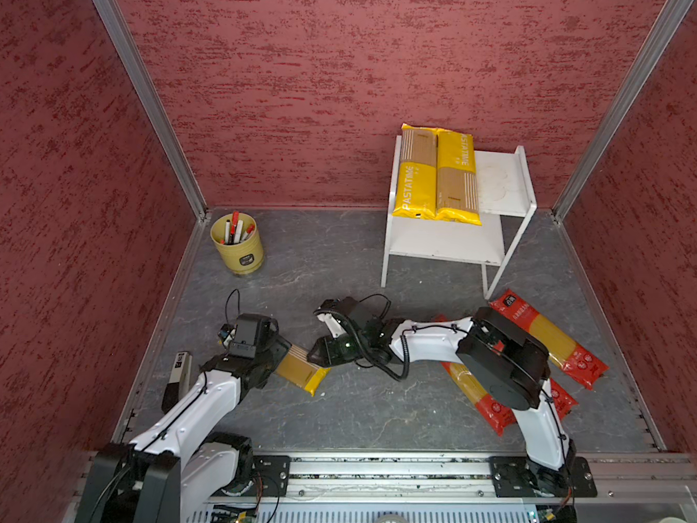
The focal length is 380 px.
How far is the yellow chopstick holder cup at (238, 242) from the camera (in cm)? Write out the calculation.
Real span ≈ 17.1 cm
Edges: (228, 212), (247, 273)
Apparent span = √((247 - 228)² + (273 - 212)²) = 64 px
Depth = focal length · real span / apparent span = 380 · 17.1 / 64 = 101.5 cm
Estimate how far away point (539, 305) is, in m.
1.017
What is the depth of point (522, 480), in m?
0.747
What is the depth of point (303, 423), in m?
0.823
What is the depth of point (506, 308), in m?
0.977
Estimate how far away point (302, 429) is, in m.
0.816
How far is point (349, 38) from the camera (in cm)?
84.3
